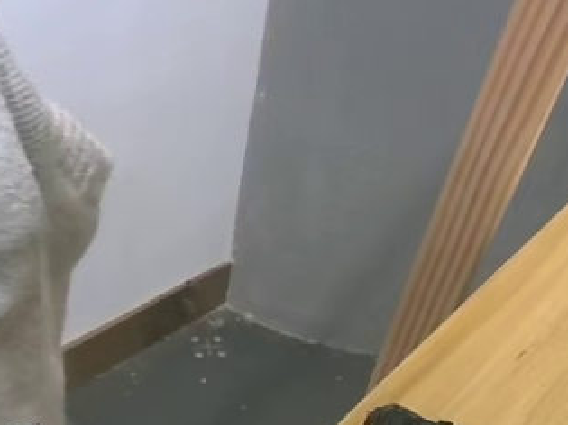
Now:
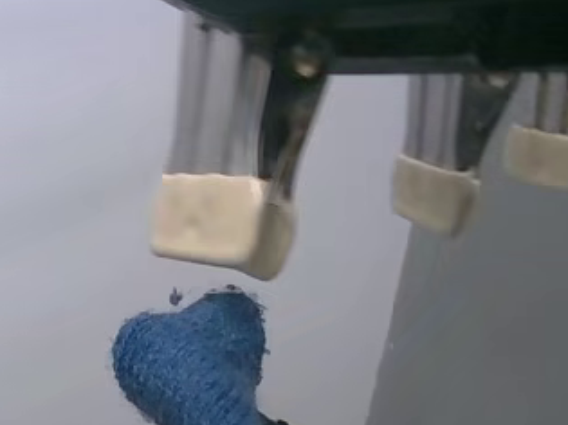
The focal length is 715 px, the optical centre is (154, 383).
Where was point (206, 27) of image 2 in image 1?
out of view
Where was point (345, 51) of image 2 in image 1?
out of view
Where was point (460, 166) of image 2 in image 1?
out of view
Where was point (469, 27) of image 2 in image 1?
out of view
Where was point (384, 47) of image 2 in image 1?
out of view
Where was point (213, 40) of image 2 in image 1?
out of view
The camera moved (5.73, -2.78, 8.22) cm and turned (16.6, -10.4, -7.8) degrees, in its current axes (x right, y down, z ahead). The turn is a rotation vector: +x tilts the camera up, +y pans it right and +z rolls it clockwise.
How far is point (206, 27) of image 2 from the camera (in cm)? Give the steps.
In image 1: out of view, so can't triangulate
Estimated depth: about 10.3 cm
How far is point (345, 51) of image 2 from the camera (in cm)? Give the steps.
In image 1: out of view, so can't triangulate
Estimated depth: about 10.1 cm
